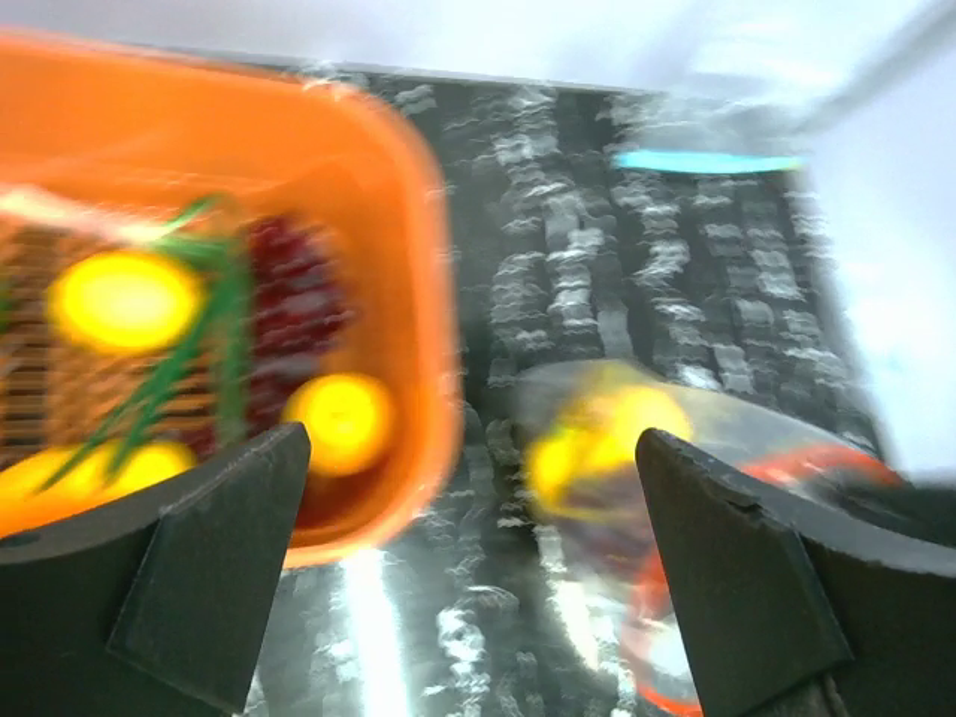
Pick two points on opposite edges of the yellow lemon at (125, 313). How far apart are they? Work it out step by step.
Actual size ≈ 6.9 cm
Endpoints: (125, 251), (125, 353)
Size in the image = 353 − 251 = 102 px
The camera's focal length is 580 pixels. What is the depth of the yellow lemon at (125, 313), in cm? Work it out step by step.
Depth = focal length × actual size ÷ size in the image = 580 × 6.9 ÷ 102 = 39.2 cm
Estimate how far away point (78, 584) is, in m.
0.065
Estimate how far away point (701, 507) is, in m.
0.107
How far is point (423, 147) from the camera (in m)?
0.569
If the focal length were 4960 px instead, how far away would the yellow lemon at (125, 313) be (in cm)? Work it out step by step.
Depth = focal length × actual size ÷ size in the image = 4960 × 6.9 ÷ 102 = 335.5 cm
